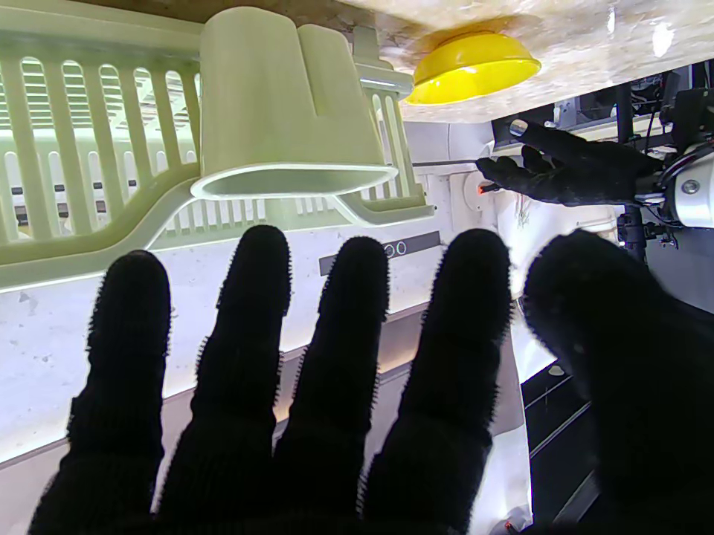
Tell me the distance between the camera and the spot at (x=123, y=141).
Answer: Looks like 9.2in.
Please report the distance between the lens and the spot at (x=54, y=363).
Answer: 19.3in.
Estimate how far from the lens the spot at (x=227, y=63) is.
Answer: It's 8.8in away.
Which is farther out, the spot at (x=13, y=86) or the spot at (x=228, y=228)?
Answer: Probably the spot at (x=228, y=228).
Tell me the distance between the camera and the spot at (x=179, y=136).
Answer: It's roughly 10.0in from the lens.
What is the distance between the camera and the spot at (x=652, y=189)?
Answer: The spot at (x=652, y=189) sits about 15.8in away.
